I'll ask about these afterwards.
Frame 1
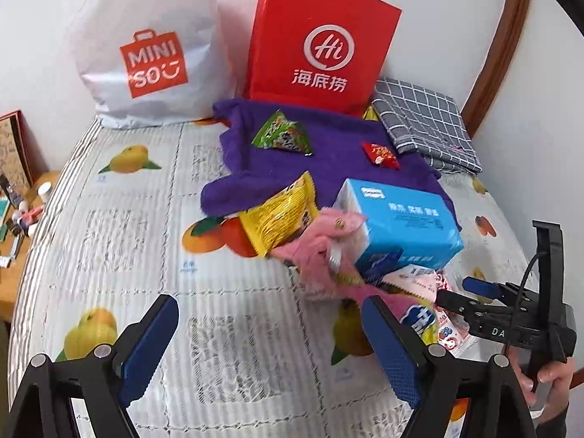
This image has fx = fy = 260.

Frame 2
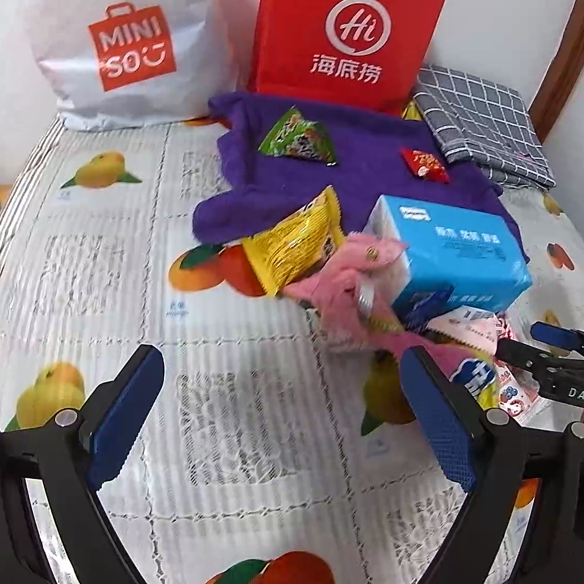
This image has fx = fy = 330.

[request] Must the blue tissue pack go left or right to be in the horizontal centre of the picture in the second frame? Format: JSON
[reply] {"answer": "left"}
